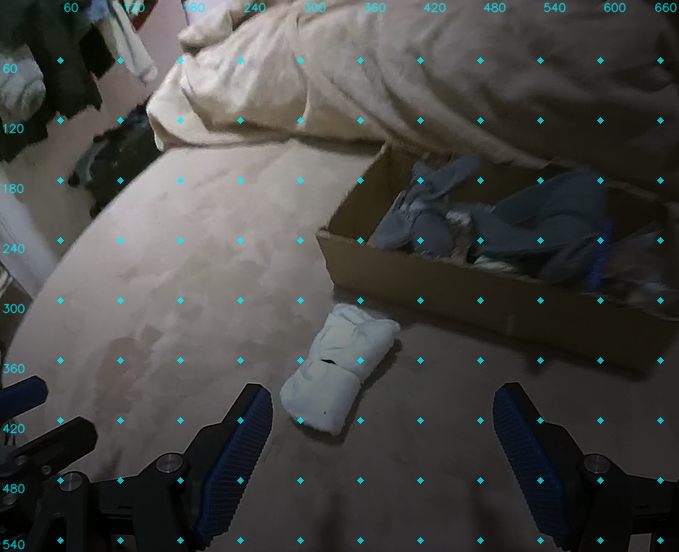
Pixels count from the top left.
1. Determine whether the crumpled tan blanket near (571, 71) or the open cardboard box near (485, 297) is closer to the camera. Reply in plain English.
The open cardboard box.
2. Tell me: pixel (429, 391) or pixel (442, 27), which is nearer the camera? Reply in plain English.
I'd say pixel (429, 391).
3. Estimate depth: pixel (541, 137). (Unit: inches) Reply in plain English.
Approximately 12.3 inches.
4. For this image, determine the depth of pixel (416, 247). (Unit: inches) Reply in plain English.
Estimated at 9.0 inches.
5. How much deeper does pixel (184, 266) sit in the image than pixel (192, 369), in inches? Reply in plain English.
Pixel (184, 266) is 3.5 inches farther back.
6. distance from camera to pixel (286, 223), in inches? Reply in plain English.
Around 15.2 inches.
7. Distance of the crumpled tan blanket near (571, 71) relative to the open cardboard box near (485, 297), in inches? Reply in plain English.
The distance is about 9.6 inches.
